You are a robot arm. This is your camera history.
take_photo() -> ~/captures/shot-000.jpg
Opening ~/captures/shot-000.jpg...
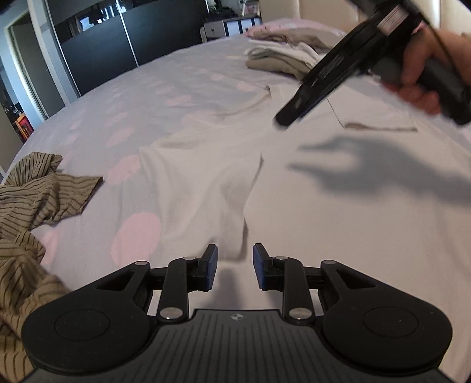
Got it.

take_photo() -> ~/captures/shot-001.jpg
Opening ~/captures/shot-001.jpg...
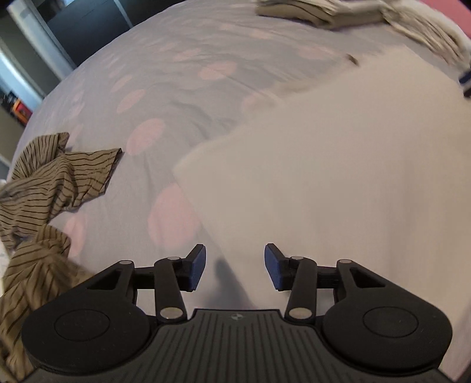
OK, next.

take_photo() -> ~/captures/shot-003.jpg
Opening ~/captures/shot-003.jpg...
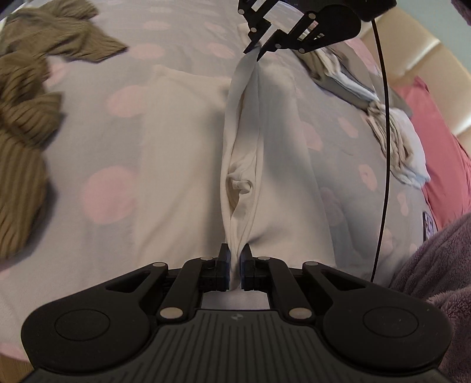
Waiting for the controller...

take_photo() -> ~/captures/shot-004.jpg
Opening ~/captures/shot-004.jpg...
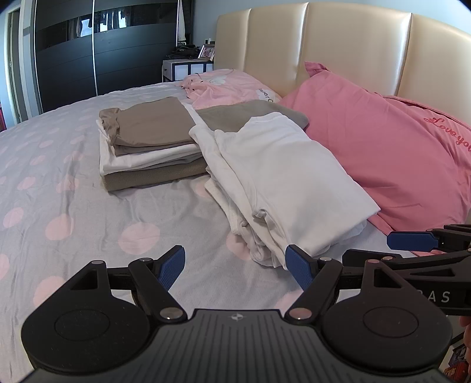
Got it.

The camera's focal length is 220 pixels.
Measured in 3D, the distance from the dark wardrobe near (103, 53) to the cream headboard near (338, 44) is 2190 mm.
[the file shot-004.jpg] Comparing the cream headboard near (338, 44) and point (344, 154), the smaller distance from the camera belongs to point (344, 154).
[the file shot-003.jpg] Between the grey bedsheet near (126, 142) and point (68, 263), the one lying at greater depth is the grey bedsheet near (126, 142).
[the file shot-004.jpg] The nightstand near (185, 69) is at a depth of 1472 mm.
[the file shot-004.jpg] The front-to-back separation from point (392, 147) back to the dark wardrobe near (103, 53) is 1184 mm.
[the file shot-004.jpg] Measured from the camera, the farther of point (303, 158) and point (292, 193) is point (303, 158).
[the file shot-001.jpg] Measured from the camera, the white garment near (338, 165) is 194 mm away.
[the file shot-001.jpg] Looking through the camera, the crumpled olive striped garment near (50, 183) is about 275 mm away.
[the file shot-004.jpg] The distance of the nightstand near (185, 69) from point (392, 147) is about 1590 mm.
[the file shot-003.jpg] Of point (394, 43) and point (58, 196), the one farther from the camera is point (394, 43).
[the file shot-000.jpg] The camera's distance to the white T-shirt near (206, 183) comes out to 250 mm.
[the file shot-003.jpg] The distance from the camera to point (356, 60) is 524 mm.
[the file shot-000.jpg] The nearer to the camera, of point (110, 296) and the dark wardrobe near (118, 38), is point (110, 296).
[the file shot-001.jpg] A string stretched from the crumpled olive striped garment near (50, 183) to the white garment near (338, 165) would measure 425 mm.
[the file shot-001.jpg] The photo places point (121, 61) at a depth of 561 mm.
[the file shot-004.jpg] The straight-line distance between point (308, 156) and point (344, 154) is 138 mm.
